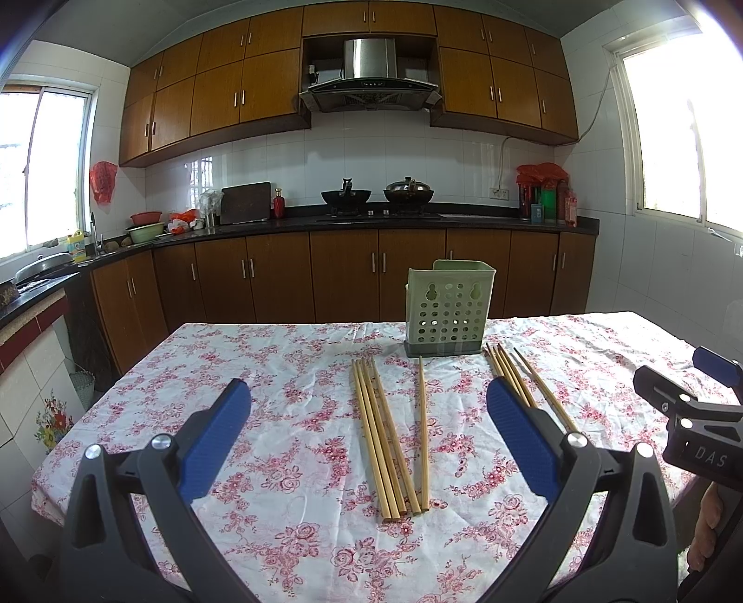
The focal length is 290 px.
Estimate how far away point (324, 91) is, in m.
1.341
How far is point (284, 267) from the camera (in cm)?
154.9
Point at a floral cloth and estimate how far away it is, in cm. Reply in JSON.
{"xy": [290, 511], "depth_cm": 18.9}
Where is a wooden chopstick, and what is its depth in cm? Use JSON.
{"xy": [383, 396], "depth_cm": 34.0}
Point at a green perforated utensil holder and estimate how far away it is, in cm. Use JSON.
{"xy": [447, 300], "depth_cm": 40.8}
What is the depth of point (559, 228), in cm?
148.0
